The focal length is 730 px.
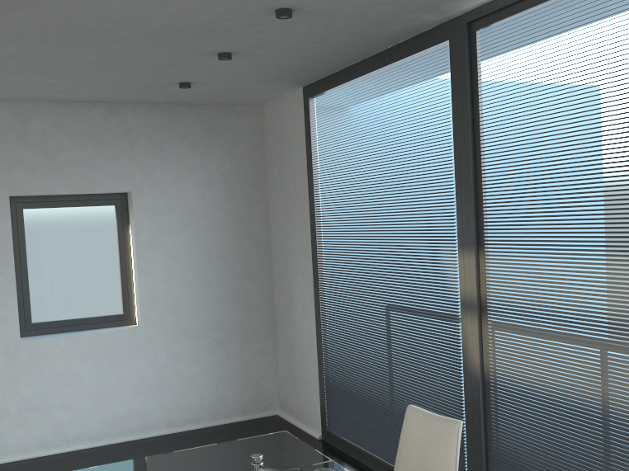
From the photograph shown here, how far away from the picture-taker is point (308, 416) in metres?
5.84

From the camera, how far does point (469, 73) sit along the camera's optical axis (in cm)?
371

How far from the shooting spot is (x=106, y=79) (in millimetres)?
4943

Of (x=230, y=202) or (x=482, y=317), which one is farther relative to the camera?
(x=230, y=202)

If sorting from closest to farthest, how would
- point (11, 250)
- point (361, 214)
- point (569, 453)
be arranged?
point (569, 453) < point (361, 214) < point (11, 250)

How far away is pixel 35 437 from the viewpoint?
5.62 metres

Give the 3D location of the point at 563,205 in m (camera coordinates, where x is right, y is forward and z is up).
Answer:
(1.09, 3.17, 0.13)

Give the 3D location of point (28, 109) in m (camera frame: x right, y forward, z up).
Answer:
(-2.15, 5.61, 0.95)

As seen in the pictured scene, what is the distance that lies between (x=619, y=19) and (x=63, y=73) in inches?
130

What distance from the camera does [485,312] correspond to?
3678 millimetres

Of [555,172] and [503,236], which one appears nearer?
[555,172]

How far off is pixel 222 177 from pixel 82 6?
2.99 meters

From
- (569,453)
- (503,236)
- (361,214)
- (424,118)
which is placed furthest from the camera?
(361,214)

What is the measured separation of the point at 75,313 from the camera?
5.95 meters

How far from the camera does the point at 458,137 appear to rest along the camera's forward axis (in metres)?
3.80

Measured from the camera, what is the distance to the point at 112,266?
19.9ft

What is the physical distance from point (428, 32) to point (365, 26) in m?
0.37

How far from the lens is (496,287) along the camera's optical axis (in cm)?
362

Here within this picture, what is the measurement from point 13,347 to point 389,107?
3.36m

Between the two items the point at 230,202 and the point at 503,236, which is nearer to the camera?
the point at 503,236

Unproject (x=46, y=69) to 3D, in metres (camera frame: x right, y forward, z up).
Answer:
(-1.63, 4.56, 1.01)

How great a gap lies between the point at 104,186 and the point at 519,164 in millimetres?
3567

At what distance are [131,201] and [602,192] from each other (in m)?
4.00
